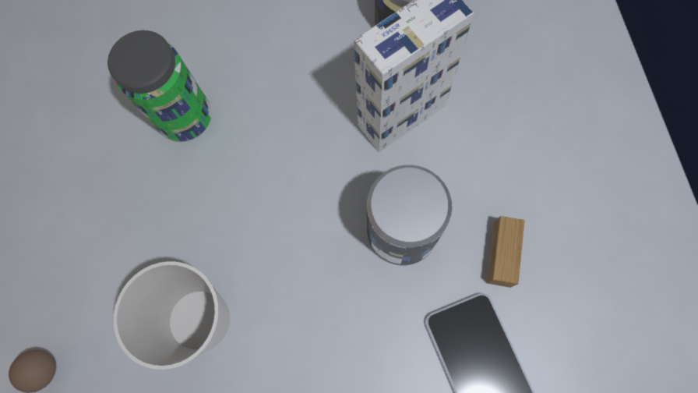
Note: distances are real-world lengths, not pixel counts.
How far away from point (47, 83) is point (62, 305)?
10.21 inches

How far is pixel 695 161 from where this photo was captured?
2.951 feet

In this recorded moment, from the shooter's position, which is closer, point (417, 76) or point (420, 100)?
point (417, 76)

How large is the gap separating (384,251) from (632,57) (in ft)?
1.21

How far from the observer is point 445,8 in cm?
45.0

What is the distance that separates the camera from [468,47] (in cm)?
63.8

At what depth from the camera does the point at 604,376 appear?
537mm

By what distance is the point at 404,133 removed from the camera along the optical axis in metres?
0.61

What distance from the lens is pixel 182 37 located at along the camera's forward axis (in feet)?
2.15

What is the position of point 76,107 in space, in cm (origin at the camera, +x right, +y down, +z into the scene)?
(-31.2, -10.1, 63.5)

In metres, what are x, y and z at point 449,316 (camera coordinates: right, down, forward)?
(0.099, 0.119, 0.549)

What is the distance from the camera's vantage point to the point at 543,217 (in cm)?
58.1

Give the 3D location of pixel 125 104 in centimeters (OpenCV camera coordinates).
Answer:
(-25.5, -10.6, 63.4)

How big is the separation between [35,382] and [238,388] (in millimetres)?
189

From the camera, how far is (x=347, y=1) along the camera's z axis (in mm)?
660

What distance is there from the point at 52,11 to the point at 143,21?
11.5 cm

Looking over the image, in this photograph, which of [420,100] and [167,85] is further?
[420,100]

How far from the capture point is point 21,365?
52.1 centimetres

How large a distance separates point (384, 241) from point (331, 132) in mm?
181

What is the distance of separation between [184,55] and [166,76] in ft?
0.52

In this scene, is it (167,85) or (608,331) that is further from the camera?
(608,331)
